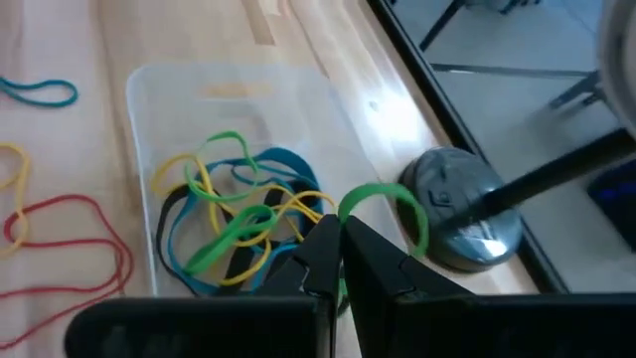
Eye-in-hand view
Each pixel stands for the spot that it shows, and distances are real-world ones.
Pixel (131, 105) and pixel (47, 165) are 0.07 m apart.
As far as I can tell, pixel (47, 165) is 0.22 m from the camera.
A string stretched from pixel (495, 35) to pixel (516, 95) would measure 0.66 m.
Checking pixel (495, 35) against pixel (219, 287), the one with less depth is pixel (219, 287).
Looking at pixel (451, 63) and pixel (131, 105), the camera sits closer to pixel (131, 105).
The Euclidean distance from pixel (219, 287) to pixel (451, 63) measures 2.38 m.
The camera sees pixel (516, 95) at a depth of 2.39 m.
